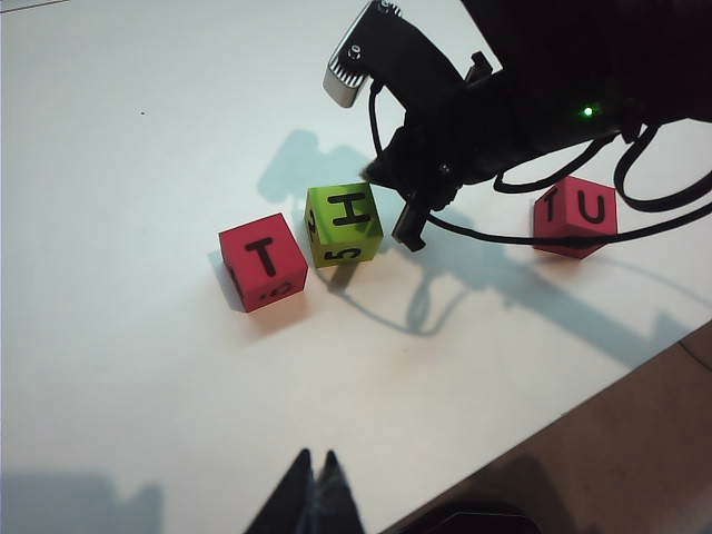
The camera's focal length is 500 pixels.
The spot at pixel (x=11, y=220) and the spot at pixel (x=682, y=107) differ in depth, and the closer of them is the spot at pixel (x=682, y=107).
Judging by eye, the lime green block seen at (x=344, y=223) is 0.396 metres from the camera.
Between the spot at pixel (x=528, y=310) and the red block seen at (x=264, y=261), the one that lies farther from the camera is the spot at pixel (x=528, y=310).
Comparing how far the spot at pixel (x=665, y=462) and the spot at pixel (x=515, y=136) are from the camera, the nearer is the spot at pixel (x=515, y=136).
The lime green block seen at (x=344, y=223) lies at a distance from the red block seen at (x=264, y=261) of about 0.070 metres.
Of the spot at pixel (x=600, y=26) and the spot at pixel (x=565, y=404), the camera is closer to the spot at pixel (x=600, y=26).
The distance separating the spot at pixel (x=600, y=26) and the spot at pixel (x=515, y=136) is roughly 0.076 metres.
